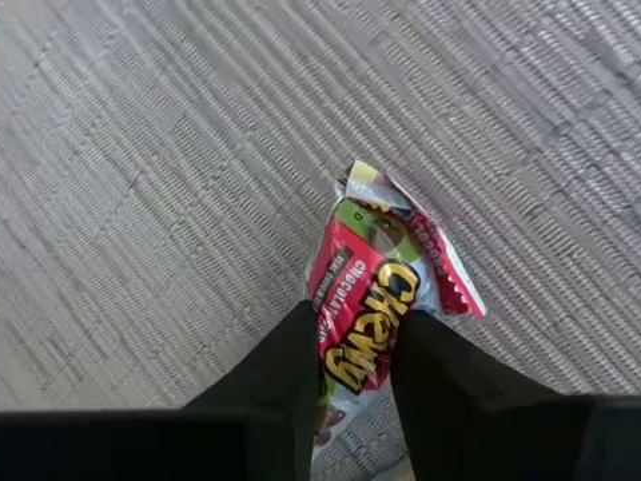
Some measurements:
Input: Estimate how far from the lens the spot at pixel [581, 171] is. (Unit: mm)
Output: Seen from the camera, the spot at pixel [581, 171] lies at a depth of 97 millimeters.
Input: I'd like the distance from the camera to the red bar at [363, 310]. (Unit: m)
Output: The camera sees the red bar at [363, 310] at a depth of 0.092 meters.
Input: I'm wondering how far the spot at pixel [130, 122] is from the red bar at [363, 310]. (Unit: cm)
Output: The actual distance between the red bar at [363, 310] and the spot at pixel [130, 122] is close to 10.0 centimeters.
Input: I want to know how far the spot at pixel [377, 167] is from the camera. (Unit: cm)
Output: Measured from the camera, the spot at pixel [377, 167] is 11.2 centimeters away.
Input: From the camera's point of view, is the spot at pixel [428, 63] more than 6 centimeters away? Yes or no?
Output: Yes.
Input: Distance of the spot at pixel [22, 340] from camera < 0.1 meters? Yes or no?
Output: No.
